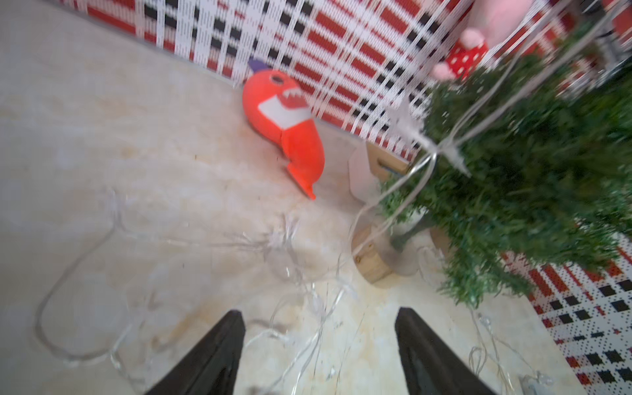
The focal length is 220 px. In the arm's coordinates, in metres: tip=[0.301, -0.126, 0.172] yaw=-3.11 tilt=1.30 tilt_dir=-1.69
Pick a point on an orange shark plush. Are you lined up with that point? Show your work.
Orange shark plush: pixel (277, 111)
Spot straight below the gripper: (229, 380)
Offset right in the picture ≈ -0.031 m, after correcting for the viewing angle (in raw pixels, the point is right of the landing spot)
Offset up in the picture ≈ 0.298 m
Picture right, in the arm's axes = (cos(yaw), sin(yaw)) = (cos(-3.11), sin(-3.11)) = (-1.000, -0.032)
Picture up, in the arm's axes = (-sin(yaw), cos(yaw)) = (0.032, -1.000)
Move = offset right * picture right + offset up * picture up = -0.031 * (-1.000, -0.032) + 0.298 * (0.032, -1.000) = (0.041, -0.297) m
New position = tip + move = (0.301, -0.126) + (0.041, -0.297) = (0.342, -0.423) m
Distance to move = sqrt(0.041^2 + (-0.297)^2) = 0.300 m
Lined up (within 0.02 m)? 0.300 >= 0.02, so no
